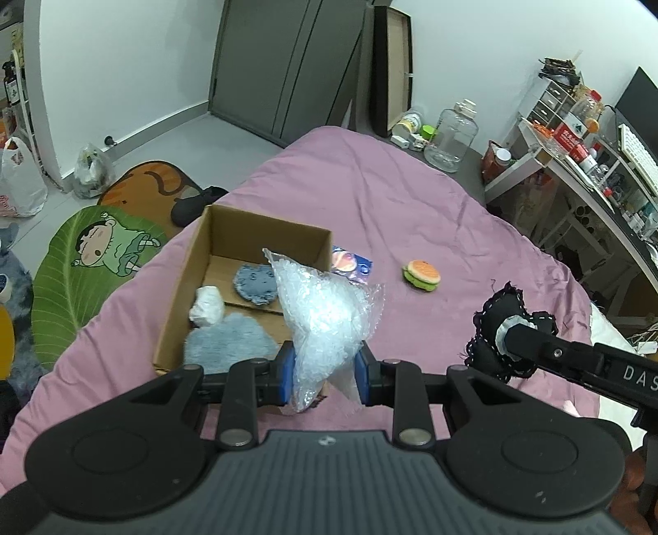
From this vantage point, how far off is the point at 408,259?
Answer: I'd estimate 505 millimetres.
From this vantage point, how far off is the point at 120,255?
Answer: I'd estimate 833 millimetres.
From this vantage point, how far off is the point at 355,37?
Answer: I'd estimate 943 millimetres.
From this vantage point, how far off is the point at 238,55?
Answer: I'd estimate 1187 millimetres.
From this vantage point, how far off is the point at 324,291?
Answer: I'd estimate 150 millimetres.
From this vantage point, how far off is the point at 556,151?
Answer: I'd estimate 554 millimetres.
